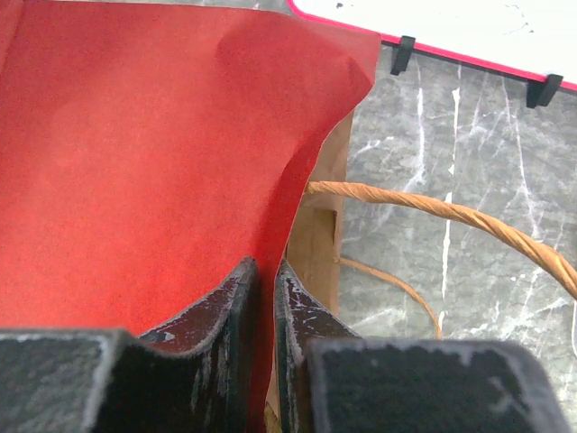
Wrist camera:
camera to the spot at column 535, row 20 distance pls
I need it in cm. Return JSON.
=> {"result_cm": 36.0}
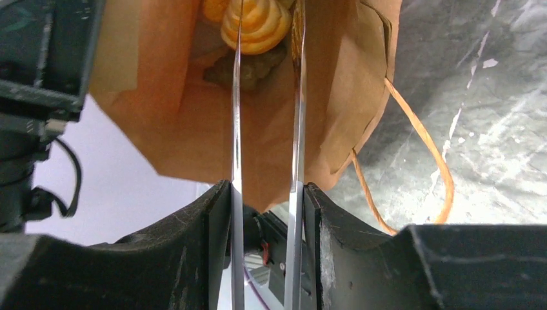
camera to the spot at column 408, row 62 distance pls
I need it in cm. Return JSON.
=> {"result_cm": 25.7}
